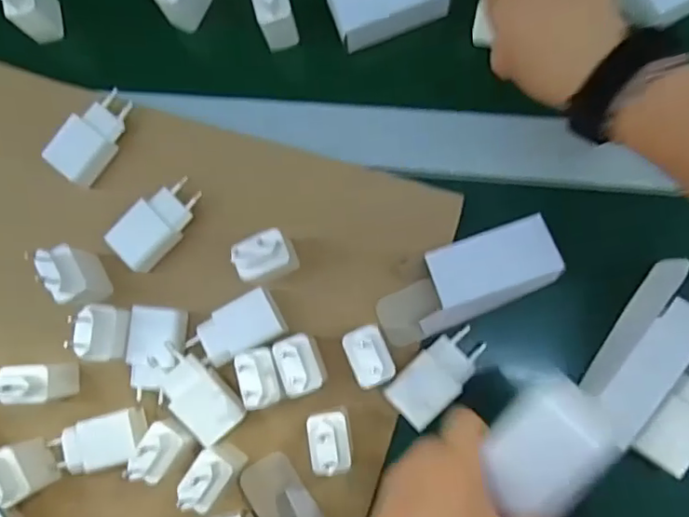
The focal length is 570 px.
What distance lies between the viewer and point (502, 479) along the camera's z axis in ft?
1.022

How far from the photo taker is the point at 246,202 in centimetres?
47.7

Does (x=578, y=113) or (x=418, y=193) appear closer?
(x=578, y=113)

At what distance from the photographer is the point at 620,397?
0.387 metres

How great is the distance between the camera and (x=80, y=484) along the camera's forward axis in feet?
1.489

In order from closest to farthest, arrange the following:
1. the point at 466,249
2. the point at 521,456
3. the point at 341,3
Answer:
the point at 521,456 → the point at 466,249 → the point at 341,3

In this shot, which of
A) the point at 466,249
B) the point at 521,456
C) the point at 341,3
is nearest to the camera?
the point at 521,456

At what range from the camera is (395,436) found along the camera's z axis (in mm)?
429

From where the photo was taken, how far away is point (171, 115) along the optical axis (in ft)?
1.547

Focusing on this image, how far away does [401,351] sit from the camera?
437mm

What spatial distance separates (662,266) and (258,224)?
1.018ft

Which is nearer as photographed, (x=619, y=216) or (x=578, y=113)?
(x=578, y=113)

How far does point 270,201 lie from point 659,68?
0.290m

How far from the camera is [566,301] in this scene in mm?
451

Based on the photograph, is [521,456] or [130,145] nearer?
[521,456]

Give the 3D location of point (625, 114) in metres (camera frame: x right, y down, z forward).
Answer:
(0.149, -0.076, 0.313)

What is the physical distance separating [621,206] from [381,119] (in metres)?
0.203

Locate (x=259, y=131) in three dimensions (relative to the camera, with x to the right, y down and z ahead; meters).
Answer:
(-0.072, -0.106, 0.488)

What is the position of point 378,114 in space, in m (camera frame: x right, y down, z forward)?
(0.029, -0.124, 0.502)

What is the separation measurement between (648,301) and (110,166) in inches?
17.03

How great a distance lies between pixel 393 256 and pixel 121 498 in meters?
0.302

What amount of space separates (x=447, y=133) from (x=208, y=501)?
348mm

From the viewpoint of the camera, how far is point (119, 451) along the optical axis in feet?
1.398
